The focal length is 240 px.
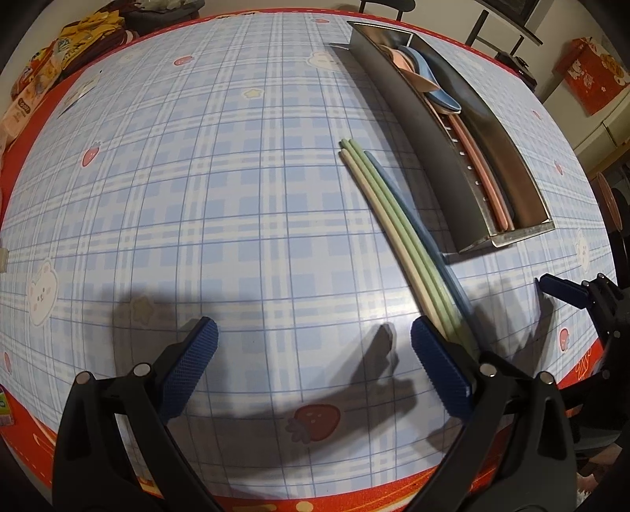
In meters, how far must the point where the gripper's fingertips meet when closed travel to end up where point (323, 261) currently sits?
0.03

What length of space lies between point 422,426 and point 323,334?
0.292ft

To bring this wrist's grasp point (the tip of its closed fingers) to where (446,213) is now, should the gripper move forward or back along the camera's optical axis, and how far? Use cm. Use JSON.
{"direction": "forward", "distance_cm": 1.9}

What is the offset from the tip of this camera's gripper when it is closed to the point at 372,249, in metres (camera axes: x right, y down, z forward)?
(0.034, -0.037, 0.009)

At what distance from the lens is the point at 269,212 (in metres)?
0.14

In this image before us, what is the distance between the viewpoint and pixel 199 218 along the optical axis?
5.33 inches

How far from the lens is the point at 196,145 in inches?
5.98

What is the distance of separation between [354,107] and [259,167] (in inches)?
4.00

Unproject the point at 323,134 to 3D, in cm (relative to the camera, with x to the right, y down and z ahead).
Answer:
(0.6, -8.8, 16.4)

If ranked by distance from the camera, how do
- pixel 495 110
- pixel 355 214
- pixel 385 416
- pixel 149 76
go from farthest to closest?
pixel 495 110 → pixel 149 76 → pixel 355 214 → pixel 385 416

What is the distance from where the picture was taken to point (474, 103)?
0.533 ft

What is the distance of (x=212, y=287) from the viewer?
0.407 feet

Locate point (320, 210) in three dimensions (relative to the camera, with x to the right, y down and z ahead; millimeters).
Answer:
(3, -25, 144)

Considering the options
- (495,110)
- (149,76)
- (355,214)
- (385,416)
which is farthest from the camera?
(495,110)

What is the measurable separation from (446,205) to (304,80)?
167mm

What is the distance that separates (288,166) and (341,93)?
0.332 feet

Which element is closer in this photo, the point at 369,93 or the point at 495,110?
the point at 369,93

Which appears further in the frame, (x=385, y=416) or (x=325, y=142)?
(x=325, y=142)

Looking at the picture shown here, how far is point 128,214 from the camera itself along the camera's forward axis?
0.430ft

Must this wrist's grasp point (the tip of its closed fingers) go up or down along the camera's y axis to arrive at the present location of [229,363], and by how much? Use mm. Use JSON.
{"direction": "down", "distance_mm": 24}

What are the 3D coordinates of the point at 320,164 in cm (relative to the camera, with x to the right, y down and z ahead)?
(0.4, -5.9, 15.5)

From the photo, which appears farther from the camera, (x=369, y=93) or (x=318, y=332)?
(x=369, y=93)

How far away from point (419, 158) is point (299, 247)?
11.7cm

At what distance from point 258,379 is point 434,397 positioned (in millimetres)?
104

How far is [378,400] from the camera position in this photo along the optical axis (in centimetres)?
11.3

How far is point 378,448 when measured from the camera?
10.3 cm

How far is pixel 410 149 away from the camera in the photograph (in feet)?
0.55
